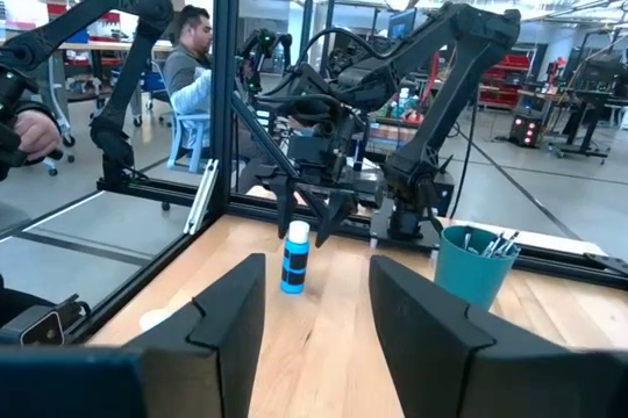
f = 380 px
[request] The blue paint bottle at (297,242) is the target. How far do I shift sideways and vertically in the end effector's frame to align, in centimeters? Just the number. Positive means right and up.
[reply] 0.3, -16.5
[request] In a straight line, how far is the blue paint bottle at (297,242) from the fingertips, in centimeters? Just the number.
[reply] 39.3
